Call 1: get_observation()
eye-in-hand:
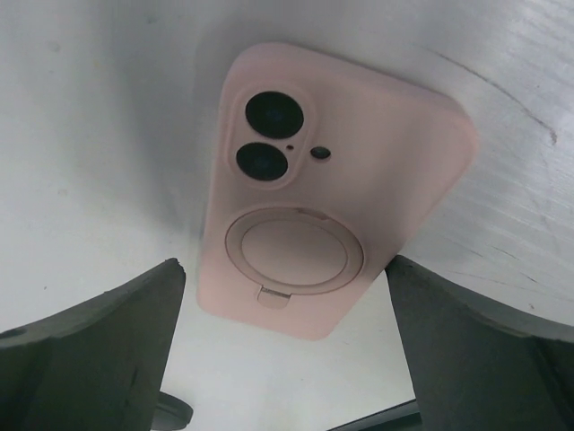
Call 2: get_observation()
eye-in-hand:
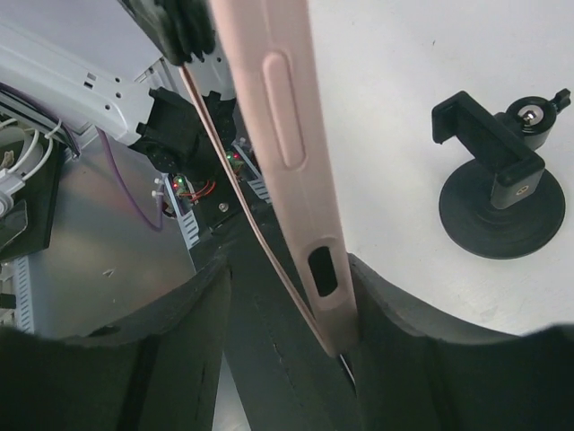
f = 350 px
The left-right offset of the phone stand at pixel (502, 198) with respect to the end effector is 13.1 centimetres right.
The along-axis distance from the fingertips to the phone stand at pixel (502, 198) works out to 6.3 centimetres.
